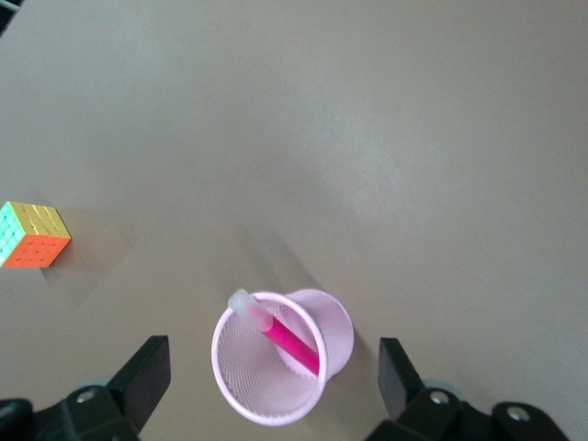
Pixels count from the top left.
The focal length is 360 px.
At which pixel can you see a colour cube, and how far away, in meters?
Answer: 32,235, 0.43m
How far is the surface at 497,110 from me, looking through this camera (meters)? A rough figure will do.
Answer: 0.29m
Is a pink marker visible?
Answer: Yes
